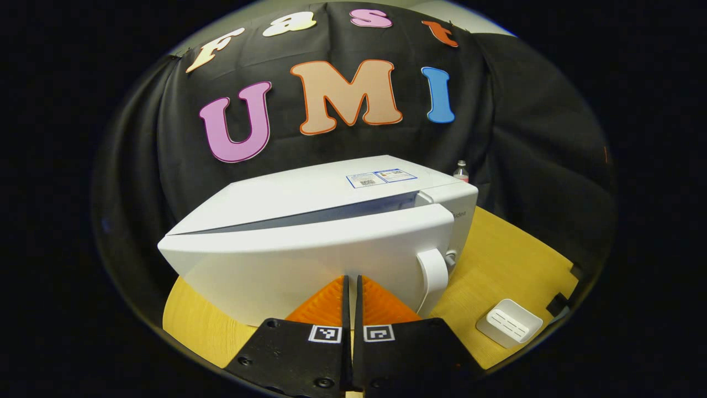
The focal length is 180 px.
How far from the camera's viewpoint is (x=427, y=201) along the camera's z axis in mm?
156

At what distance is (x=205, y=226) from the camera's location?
13.4 centimetres

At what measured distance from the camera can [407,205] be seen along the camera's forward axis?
0.563 ft

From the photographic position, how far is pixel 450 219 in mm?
127

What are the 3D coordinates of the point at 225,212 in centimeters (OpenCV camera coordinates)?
(-14.6, 1.1, 16.3)

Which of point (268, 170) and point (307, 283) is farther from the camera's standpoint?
point (268, 170)

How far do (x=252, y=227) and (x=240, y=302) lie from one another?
4.08 inches

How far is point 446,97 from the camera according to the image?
0.512 m

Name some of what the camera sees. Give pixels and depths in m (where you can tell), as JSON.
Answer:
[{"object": "small white ridged tray", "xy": [507, 323]}, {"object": "curved handle", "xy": [433, 274], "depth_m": 0.123}, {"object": "white microwave", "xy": [309, 221]}]

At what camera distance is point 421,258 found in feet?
0.426

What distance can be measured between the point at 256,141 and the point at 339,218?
489 millimetres

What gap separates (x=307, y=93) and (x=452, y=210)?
20.71 inches

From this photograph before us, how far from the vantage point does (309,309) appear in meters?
0.086

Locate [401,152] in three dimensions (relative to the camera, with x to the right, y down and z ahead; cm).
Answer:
(16.9, -20.3, 57.5)

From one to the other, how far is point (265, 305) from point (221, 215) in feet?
0.396

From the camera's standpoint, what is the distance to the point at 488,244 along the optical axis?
344mm

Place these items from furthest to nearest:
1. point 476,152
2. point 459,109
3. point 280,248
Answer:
point 476,152 > point 459,109 > point 280,248

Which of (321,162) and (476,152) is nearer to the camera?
(321,162)
